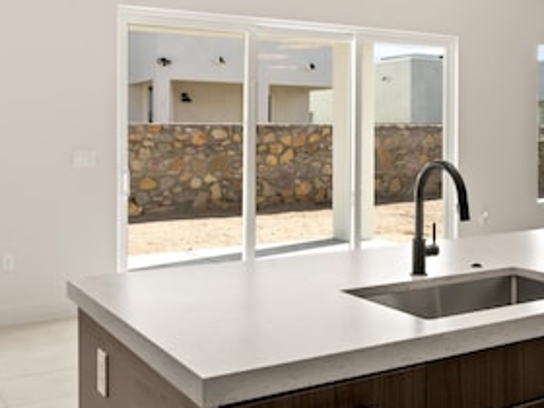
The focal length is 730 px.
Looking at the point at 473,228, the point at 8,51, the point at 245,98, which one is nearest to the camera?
the point at 8,51

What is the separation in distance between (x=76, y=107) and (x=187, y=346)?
386cm

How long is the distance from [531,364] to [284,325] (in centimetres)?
59

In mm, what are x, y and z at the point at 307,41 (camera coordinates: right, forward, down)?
(307, 6073, -1365)

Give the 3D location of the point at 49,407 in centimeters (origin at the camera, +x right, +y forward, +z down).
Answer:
(-102, 360, 93)

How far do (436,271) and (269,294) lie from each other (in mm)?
582

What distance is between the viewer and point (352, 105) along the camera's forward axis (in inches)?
246

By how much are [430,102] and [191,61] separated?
235cm

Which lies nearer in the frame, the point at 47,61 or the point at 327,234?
the point at 47,61

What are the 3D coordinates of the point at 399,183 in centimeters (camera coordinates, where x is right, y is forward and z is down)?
(116, 659, -19)

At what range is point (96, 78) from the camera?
5143mm

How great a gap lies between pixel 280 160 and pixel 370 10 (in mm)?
1536

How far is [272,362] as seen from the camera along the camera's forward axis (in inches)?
55.9

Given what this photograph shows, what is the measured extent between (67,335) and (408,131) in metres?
3.43

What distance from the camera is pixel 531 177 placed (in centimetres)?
715

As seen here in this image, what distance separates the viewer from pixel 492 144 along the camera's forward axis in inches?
272

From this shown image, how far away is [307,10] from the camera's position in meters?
5.88

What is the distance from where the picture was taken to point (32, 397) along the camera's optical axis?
3.73 m

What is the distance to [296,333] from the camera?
5.29 ft

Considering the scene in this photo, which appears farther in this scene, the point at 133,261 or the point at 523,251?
the point at 133,261

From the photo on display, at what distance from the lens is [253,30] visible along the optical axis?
574 cm

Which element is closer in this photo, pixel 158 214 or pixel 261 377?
pixel 261 377

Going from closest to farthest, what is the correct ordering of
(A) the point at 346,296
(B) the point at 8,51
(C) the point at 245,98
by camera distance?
1. (A) the point at 346,296
2. (B) the point at 8,51
3. (C) the point at 245,98
